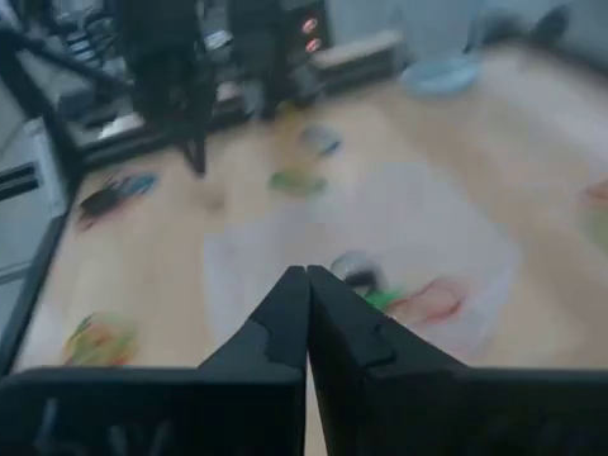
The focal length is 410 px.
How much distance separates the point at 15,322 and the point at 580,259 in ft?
1.768

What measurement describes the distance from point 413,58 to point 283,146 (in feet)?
0.722

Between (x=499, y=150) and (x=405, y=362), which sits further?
(x=499, y=150)

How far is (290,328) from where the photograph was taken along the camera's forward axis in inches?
2.87

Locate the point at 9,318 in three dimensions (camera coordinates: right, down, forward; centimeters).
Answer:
(-32.1, 9.9, 41.6)

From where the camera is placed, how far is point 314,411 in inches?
11.51

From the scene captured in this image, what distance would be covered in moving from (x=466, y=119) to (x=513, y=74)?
0.133 meters

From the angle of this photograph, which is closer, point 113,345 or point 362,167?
point 113,345

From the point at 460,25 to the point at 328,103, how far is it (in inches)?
8.02

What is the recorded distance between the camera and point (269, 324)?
0.242 ft

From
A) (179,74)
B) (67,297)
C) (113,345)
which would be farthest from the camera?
(67,297)

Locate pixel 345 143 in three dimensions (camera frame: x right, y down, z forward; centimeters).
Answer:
(5.3, -11.1, 55.3)

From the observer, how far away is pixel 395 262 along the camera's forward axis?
382 mm

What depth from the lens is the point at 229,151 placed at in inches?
23.75

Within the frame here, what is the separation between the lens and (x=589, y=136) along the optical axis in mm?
466

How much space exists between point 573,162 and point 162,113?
1.316ft

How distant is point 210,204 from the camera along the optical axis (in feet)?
1.674

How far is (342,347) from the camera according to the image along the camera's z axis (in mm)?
72

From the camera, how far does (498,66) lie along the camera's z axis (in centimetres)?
62.9

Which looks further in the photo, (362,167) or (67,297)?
(362,167)

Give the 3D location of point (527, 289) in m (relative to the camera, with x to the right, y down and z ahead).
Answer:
(0.172, 0.048, 0.338)

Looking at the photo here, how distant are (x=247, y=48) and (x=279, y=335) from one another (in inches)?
22.56

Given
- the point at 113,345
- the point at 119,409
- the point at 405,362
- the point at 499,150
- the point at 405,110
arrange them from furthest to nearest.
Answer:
the point at 405,110
the point at 499,150
the point at 113,345
the point at 405,362
the point at 119,409
